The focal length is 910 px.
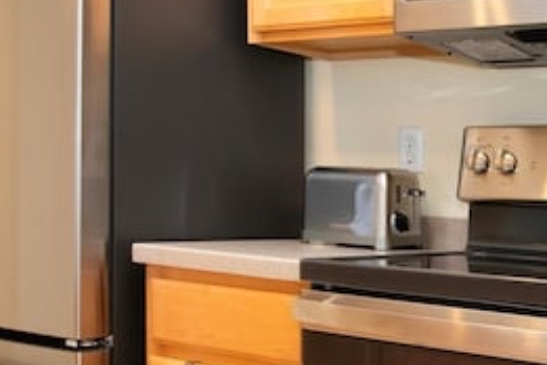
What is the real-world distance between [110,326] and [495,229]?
2.80 feet

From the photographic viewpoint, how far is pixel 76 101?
6.30ft

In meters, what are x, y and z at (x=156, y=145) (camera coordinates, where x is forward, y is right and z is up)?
(2.06, -0.25, 0.08)

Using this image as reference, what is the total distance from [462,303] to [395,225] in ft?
2.13

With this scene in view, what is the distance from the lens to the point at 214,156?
86.7 inches

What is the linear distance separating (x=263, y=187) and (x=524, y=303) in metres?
1.06

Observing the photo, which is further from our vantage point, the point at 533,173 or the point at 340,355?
the point at 533,173

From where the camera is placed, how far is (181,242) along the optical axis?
2110 mm

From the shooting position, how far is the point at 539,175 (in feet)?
6.21

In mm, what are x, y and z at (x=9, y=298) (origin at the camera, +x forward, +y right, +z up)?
(2026, -549, -246)

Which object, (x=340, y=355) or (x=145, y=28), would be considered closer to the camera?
(x=340, y=355)

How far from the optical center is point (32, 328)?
1.99 meters

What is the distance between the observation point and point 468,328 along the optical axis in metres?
1.40

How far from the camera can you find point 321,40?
2.13 metres

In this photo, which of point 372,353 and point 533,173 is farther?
point 533,173

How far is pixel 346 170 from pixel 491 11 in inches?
24.2

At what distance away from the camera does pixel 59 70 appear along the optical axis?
1948mm

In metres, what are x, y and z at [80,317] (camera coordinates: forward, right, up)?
(1.93, -0.38, -0.28)

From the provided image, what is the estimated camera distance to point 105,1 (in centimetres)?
196

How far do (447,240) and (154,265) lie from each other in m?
0.68

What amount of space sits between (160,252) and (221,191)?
321 millimetres
